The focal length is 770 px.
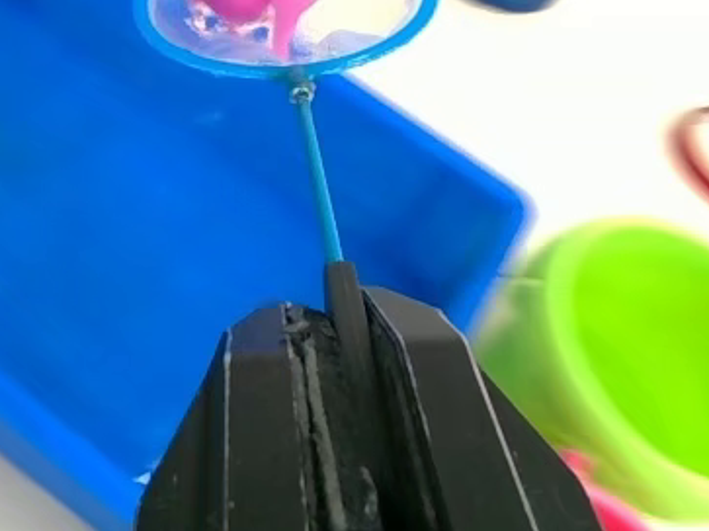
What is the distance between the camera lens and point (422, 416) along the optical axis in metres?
0.07

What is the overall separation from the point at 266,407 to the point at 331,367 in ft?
0.04

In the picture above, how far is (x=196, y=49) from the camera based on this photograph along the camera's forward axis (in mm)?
186

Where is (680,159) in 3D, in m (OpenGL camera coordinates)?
(0.209, 0.068, -0.513)

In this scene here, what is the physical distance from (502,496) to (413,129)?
281 mm

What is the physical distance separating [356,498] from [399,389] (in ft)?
0.04

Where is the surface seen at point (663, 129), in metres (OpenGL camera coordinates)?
(0.202, 0.089, -0.524)

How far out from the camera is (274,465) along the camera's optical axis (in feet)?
0.20

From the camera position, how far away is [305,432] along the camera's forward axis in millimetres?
67

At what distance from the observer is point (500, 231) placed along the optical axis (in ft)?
1.05

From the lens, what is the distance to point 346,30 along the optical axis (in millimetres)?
189

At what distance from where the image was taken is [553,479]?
0.06 m

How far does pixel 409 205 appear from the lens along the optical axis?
351mm

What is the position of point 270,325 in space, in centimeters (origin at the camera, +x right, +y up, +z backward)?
(-0.9, -0.6, -8.0)

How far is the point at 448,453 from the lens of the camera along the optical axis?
0.06 metres

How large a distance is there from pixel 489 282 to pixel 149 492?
9.36 inches
